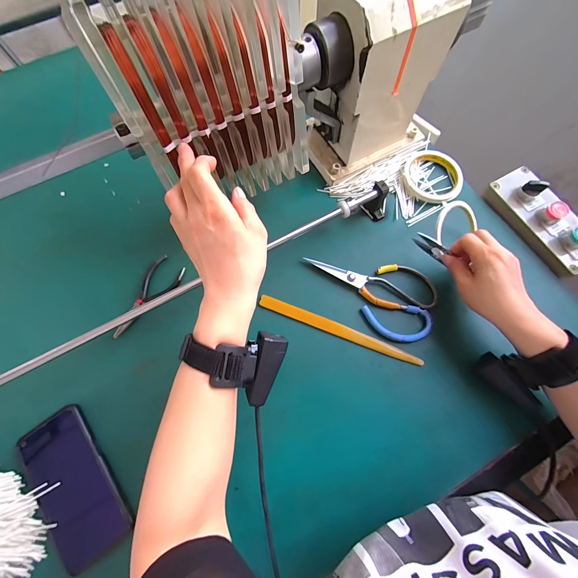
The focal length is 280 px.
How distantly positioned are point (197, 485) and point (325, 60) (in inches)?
16.50

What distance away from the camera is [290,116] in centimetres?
30.0

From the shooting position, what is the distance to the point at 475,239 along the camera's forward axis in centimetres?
33.2

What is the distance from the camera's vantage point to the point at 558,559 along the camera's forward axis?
0.618 feet

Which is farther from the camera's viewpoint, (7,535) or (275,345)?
(7,535)

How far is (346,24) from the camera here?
0.949 ft

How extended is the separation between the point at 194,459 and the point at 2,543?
11.37 inches

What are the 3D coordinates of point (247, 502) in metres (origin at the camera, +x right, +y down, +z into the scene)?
(-0.047, 0.243, 0.318)

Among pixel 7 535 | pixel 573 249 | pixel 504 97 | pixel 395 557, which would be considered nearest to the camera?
pixel 395 557

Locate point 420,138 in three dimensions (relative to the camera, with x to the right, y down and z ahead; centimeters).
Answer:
(21.7, -24.9, 46.0)

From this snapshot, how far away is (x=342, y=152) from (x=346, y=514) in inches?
19.41

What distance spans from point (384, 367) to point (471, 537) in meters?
0.176

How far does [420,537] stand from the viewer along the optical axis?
0.238m

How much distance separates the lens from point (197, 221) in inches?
9.26

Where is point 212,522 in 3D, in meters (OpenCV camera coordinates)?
(-0.063, 0.194, 0.232)

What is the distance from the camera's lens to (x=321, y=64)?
0.301m

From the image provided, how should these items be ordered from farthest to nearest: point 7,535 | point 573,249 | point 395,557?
point 573,249
point 7,535
point 395,557

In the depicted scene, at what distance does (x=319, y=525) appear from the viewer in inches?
12.92

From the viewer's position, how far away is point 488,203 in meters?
0.447

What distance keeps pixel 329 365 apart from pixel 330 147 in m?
0.344

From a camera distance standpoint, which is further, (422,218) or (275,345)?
(422,218)

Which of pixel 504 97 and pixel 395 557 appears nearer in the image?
pixel 395 557

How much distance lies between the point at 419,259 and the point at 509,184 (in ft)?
0.601
